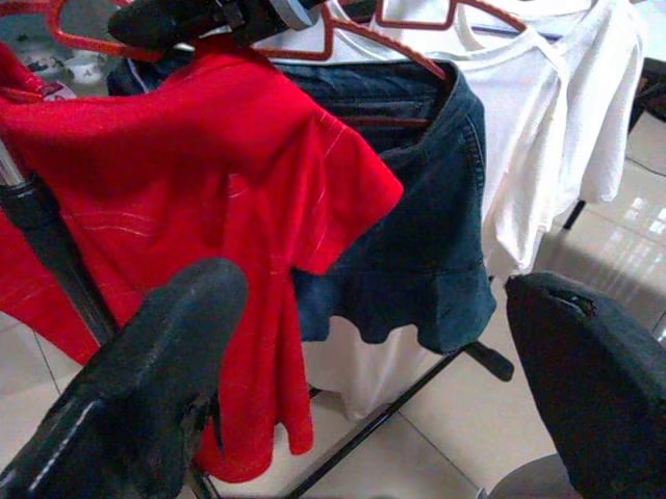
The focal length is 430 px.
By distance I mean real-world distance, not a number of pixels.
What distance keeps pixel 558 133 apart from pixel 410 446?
67.1cm

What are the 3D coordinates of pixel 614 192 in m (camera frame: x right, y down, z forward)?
(0.462, -0.095, 0.700)

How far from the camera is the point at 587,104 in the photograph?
58.6 cm

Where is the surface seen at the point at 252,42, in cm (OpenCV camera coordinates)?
(-5.2, -12.8, 25.9)

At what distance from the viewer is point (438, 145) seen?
1.162 feet

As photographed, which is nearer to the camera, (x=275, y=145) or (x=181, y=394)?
(x=181, y=394)

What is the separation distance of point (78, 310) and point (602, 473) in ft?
1.184

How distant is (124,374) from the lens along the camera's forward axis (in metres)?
0.061

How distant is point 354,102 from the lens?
1.195ft

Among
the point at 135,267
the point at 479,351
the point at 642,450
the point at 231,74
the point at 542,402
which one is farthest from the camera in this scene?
the point at 479,351

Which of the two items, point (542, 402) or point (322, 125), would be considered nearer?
point (542, 402)

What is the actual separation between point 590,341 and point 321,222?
258mm

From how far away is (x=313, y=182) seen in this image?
0.988 ft

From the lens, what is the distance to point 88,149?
0.254m

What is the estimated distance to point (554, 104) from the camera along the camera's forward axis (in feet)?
1.454

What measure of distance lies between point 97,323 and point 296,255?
0.572ft

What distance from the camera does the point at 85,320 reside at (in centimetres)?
34.2

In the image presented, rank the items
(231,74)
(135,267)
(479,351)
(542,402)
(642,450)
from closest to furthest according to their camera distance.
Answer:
1. (642,450)
2. (542,402)
3. (231,74)
4. (135,267)
5. (479,351)

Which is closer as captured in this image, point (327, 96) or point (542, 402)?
point (542, 402)

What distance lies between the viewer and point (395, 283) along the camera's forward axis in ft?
1.611

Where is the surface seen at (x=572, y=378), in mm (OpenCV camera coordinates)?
(42, 23, 76)

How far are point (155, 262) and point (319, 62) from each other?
0.214 m
